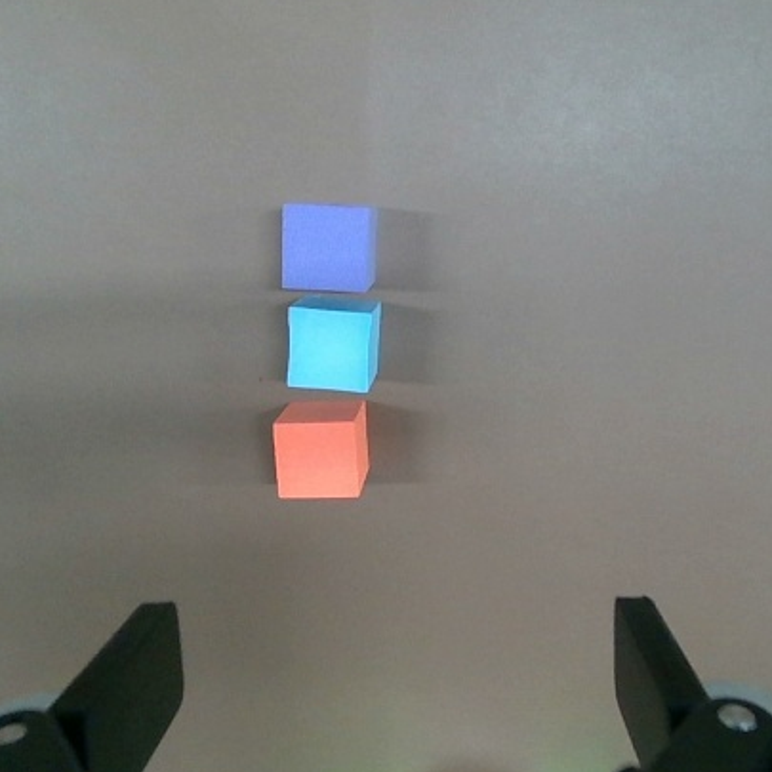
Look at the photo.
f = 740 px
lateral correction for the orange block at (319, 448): left 0.082 m
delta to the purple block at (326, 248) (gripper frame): left 0.070 m, up 0.085 m and forward 0.370 m
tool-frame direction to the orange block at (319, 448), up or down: down
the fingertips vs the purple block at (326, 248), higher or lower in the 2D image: lower
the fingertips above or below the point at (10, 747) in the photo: above
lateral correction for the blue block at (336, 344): left 0.066 m
